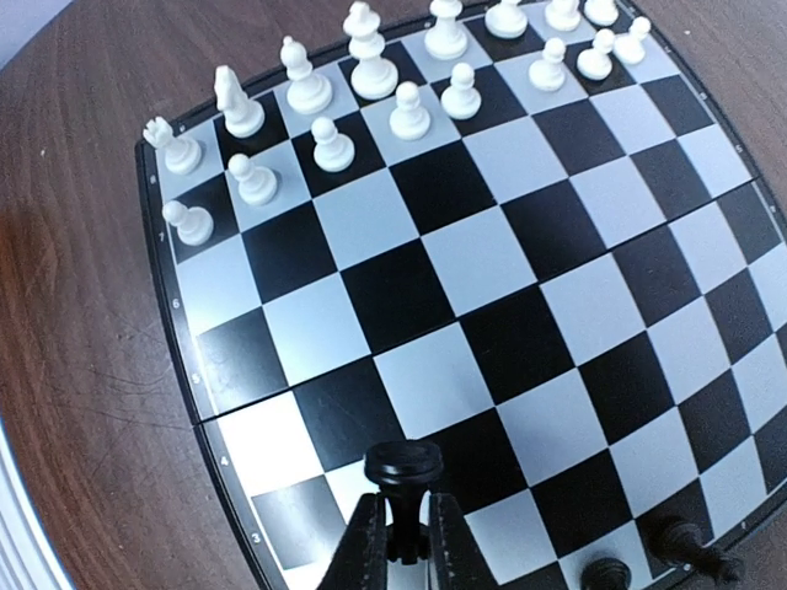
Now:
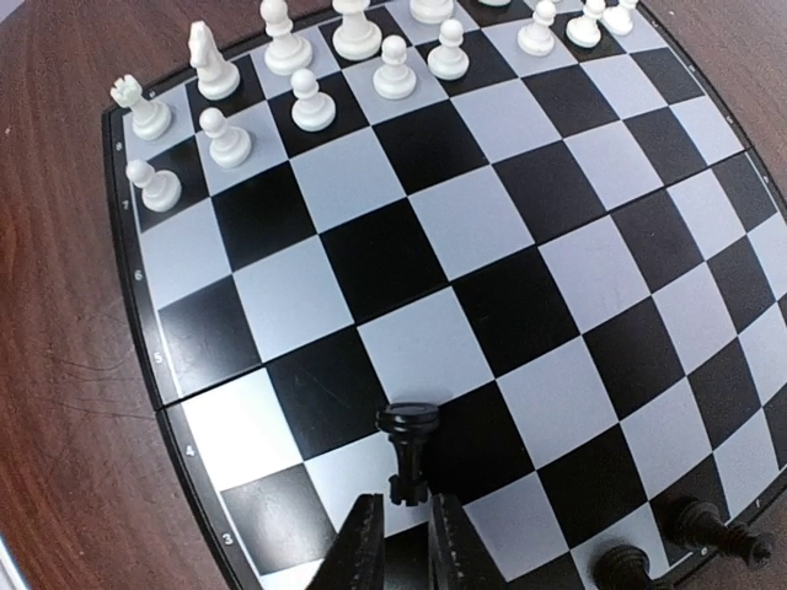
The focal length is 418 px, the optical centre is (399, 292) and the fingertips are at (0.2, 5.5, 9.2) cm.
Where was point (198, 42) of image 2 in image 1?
[224, 86]
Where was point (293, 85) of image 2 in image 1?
[313, 132]
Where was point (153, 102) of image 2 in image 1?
[183, 139]
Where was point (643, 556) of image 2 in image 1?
[625, 569]
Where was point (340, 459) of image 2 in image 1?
[357, 472]
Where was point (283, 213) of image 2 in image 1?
[307, 251]
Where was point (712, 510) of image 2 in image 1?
[694, 531]
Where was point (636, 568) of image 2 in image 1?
[616, 580]
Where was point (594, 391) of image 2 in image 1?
[586, 418]
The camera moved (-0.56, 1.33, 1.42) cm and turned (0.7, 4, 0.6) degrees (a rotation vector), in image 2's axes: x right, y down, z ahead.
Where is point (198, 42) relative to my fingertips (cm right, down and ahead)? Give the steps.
Match in image 1: (224, 86)
Lens distortion: too large to triangulate
Estimated depth ≈ 12.2 cm
Right of the camera ≈ -7.4 cm
Down from the camera ≈ -9.2 cm
From the fingertips = (right, down, depth) - fingertips = (-7.4, -9.2, 12.2) - (0.2, 5.5, 9.2) = (-7.6, -14.7, 3.0) cm
Between the fingers? no
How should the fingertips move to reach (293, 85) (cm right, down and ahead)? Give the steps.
Match in image 1: (313, 132)
Lens distortion: too large to triangulate
Estimated depth ≈ 12.2 cm
Right of the camera ≈ -3.5 cm
Down from the camera ≈ -6.8 cm
From the fingertips = (right, down, depth) - fingertips = (-3.5, -6.8, 12.2) - (0.2, 5.5, 9.2) = (-3.7, -12.3, 3.0) cm
Between the fingers? no
